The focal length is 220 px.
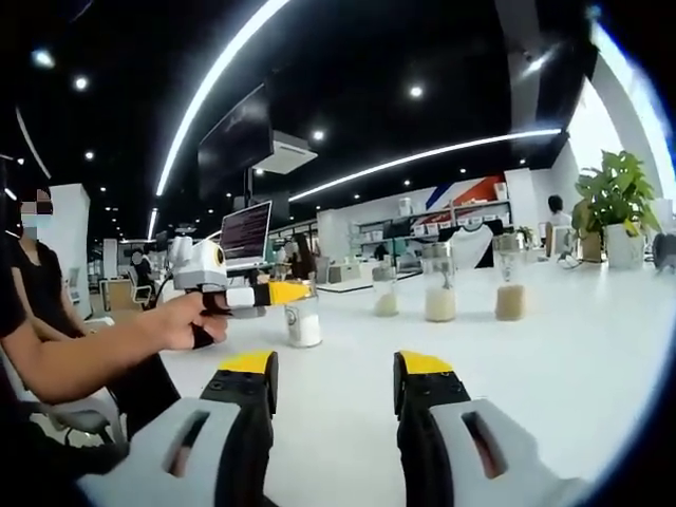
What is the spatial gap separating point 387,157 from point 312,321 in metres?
4.623

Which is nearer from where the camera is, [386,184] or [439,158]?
[439,158]

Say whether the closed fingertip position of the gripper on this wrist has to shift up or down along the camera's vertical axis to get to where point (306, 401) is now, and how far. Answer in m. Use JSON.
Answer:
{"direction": "down", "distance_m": 0.063}

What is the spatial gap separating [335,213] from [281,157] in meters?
3.169

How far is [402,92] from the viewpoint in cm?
233.9

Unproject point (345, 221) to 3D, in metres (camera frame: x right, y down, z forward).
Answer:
(0.284, -0.884, 6.161)

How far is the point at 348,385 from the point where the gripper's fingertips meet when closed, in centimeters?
7.4

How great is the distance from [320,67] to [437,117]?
2062 millimetres

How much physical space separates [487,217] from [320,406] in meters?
5.137

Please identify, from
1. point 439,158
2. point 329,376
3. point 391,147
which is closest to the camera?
point 329,376

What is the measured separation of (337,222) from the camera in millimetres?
6169

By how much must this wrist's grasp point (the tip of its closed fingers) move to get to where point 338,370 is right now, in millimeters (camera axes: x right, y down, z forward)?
(-8, 63, 75)

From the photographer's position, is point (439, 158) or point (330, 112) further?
point (439, 158)

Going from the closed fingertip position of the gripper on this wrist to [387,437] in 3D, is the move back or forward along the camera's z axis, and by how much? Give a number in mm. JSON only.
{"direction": "back", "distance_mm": 30}

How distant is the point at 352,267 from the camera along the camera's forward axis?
142.25 inches

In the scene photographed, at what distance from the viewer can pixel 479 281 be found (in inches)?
23.56

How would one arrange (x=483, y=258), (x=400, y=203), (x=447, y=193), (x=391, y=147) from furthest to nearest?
1. (x=400, y=203)
2. (x=447, y=193)
3. (x=391, y=147)
4. (x=483, y=258)

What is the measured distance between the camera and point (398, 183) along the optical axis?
5427 mm

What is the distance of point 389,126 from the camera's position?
3195 mm

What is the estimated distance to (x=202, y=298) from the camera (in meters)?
0.230

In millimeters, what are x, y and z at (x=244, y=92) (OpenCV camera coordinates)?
(-1146, -2022, 2092)

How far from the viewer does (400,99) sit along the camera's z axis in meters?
2.510

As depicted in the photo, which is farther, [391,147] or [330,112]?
[391,147]

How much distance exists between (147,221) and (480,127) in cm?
916.6

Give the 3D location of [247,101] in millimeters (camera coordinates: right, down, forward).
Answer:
(-365, -628, 718)

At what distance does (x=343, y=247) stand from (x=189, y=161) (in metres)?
4.362

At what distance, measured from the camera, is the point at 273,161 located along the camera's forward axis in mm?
3214
